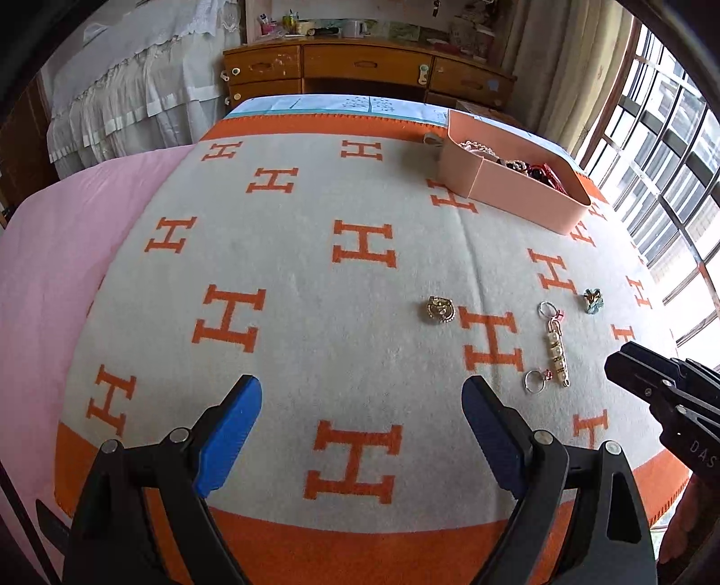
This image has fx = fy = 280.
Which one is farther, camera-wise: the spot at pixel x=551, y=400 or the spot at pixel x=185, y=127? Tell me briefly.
The spot at pixel x=185, y=127, I'd say.
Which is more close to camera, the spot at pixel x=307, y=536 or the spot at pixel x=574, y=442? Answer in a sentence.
The spot at pixel x=307, y=536 is closer.
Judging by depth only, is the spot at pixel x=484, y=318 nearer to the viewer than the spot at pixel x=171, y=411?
no
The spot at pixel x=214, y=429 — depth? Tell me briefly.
Maybe 72 mm.
